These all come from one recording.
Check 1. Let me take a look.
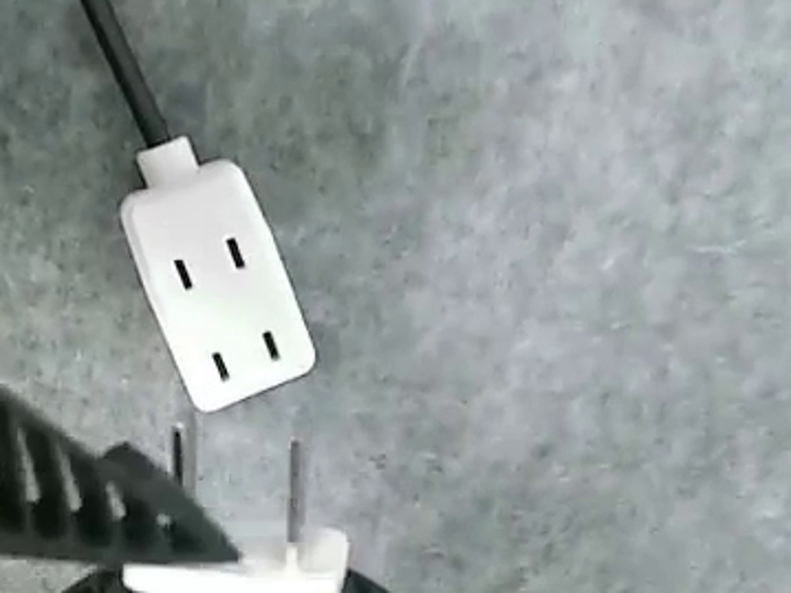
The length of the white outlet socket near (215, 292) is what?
5.7 cm
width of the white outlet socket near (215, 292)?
3.0 cm
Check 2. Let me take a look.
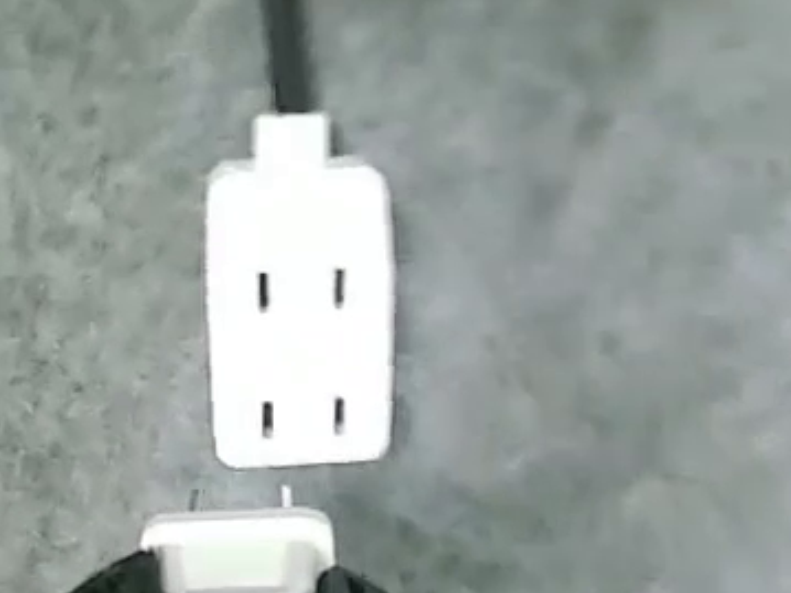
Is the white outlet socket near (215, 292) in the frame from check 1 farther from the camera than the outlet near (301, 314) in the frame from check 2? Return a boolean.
true
